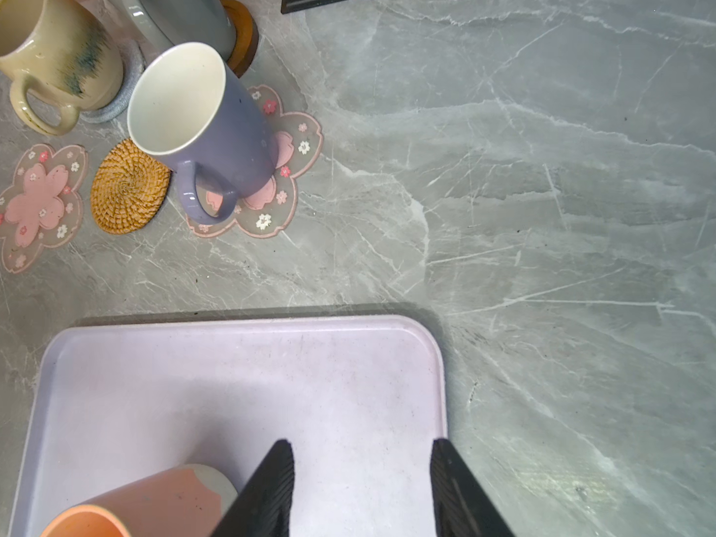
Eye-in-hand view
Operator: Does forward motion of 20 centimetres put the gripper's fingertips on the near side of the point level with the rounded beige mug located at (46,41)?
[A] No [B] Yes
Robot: B
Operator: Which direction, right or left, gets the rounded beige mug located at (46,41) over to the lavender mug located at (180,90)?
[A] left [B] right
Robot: B
